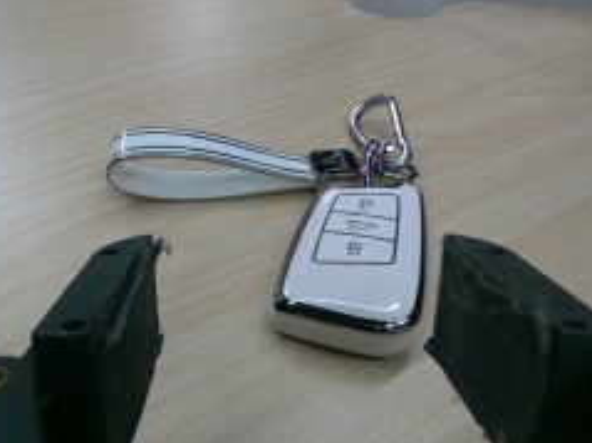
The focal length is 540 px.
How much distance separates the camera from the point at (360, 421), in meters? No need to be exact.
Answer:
Depth: 0.13 m.
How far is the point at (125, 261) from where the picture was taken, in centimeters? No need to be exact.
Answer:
It's roughly 9 cm from the lens.
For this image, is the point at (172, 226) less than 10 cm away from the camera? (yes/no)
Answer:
no
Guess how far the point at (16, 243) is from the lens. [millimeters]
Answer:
167 mm or so.
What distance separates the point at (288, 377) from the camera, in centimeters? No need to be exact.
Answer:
The depth is 14 cm.
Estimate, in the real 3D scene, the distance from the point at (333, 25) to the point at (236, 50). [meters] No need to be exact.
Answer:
roughly 0.07 m
